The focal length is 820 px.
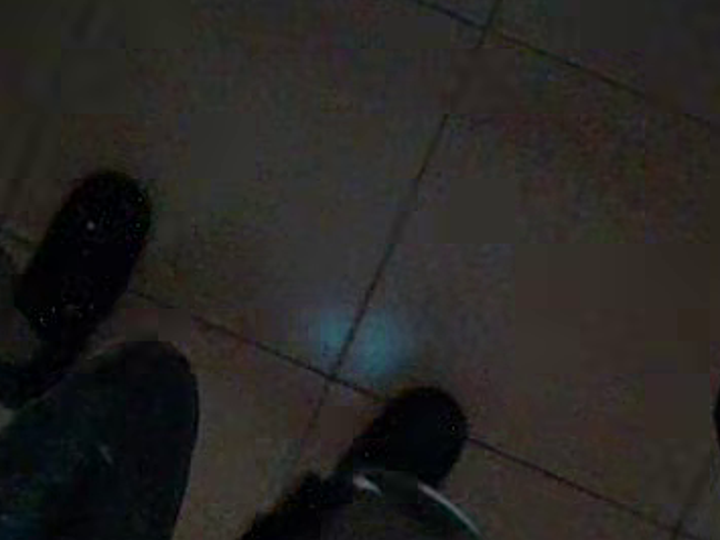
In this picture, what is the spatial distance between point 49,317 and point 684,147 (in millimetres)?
490

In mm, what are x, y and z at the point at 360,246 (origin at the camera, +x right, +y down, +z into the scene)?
(0, -17, 630)

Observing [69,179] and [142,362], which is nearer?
[142,362]

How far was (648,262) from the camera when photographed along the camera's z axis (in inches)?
24.17

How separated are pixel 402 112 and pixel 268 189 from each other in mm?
117

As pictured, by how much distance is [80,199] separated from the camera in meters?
0.627

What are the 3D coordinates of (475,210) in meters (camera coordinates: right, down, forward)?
(0.088, -0.045, 0.625)

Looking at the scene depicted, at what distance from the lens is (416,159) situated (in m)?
0.629

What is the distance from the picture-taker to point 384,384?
2.051 ft

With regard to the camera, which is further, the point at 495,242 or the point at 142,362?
the point at 495,242

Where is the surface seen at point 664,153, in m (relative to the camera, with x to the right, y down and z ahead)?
(0.228, -0.087, 0.616)

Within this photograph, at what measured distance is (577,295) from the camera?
24.29 inches

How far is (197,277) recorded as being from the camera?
0.638 metres

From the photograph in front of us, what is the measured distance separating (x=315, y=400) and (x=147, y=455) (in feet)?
1.818

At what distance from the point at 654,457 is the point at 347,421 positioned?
0.235 metres

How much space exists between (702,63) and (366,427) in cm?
37.2

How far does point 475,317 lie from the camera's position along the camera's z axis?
0.622m

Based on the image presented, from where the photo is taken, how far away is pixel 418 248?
0.627 metres

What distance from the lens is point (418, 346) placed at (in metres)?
0.624

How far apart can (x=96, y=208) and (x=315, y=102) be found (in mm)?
182
